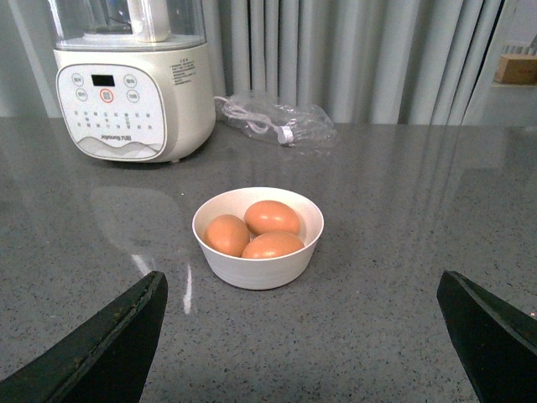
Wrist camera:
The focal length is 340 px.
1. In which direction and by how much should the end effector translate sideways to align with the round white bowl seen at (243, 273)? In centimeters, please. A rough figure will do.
3 centimeters left, approximately.
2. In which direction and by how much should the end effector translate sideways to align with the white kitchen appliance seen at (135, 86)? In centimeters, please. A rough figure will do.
18 centimeters left, approximately.
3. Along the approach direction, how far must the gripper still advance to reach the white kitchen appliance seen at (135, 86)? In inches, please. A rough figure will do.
About 15 inches along the axis.
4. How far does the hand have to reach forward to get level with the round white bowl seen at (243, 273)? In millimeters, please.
Approximately 132 millimeters.
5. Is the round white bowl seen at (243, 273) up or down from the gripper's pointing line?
Move down.
